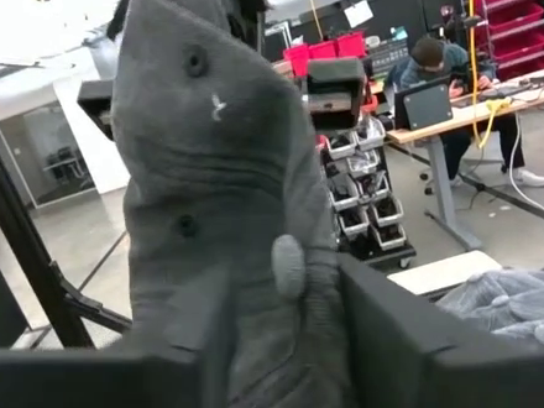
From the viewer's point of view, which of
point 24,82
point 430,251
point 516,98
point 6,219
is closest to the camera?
point 6,219

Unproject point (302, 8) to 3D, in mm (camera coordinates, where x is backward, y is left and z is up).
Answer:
(-4787, -355, 2356)

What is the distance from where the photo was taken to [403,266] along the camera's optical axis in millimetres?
2414

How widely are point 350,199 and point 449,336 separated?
236.4 cm

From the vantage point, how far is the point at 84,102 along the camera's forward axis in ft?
0.82

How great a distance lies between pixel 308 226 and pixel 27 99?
577.7cm

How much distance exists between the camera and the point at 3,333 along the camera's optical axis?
2.63m

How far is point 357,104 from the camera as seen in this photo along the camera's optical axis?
9.94 inches

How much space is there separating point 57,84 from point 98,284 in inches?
118.39

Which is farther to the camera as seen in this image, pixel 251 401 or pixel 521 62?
pixel 521 62

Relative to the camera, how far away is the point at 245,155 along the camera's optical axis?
10.6 cm

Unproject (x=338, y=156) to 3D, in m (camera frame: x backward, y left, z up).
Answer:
(-2.313, -0.372, 0.273)

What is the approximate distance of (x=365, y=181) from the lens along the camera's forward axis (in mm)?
2407

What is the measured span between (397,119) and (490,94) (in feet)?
1.75

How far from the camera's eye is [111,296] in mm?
3102

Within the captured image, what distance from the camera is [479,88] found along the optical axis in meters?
2.46

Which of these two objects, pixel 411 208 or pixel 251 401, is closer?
pixel 251 401

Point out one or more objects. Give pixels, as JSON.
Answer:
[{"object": "top button", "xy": [287, 260]}]
